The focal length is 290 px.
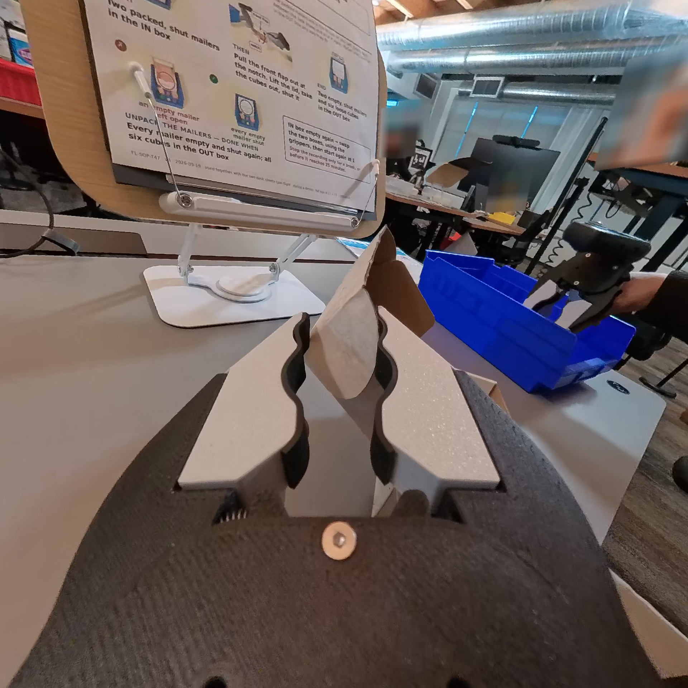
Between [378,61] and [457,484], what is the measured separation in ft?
1.59

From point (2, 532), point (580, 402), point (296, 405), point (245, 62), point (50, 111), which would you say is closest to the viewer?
point (296, 405)

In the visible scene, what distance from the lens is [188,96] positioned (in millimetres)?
239

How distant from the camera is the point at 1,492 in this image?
0.537 feet

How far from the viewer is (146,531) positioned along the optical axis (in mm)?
55

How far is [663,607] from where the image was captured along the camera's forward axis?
93.9cm

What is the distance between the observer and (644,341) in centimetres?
157.7

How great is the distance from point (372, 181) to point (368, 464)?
343 millimetres

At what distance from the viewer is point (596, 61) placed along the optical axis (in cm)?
387.3

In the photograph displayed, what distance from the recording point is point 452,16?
4.46 metres

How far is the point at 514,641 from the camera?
1.57 inches

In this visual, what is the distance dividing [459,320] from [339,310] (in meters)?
0.41

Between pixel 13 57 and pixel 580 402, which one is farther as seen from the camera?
pixel 13 57

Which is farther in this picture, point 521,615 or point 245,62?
point 245,62

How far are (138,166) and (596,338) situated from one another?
25.86 inches

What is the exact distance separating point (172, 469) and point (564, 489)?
86 mm

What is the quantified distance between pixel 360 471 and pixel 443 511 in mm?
183

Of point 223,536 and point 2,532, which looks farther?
point 2,532

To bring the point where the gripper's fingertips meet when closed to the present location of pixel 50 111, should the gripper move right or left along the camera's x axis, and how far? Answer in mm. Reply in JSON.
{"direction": "left", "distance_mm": 202}

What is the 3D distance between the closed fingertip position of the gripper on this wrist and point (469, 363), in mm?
342

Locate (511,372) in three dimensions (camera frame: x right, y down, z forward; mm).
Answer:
(244, 41, 421)

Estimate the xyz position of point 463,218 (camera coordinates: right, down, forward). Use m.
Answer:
(1.260, -1.321, 3.044)

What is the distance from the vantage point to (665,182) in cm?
120.3

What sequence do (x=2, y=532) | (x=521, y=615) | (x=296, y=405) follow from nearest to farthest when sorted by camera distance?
1. (x=521, y=615)
2. (x=296, y=405)
3. (x=2, y=532)

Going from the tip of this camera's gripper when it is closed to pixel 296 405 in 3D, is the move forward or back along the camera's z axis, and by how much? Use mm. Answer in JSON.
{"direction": "back", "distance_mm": 71}

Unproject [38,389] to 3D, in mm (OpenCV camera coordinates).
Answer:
(-234, 35, 221)

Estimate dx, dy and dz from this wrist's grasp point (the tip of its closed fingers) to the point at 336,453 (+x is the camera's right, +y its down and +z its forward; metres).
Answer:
(-0.006, 0.107, 0.092)
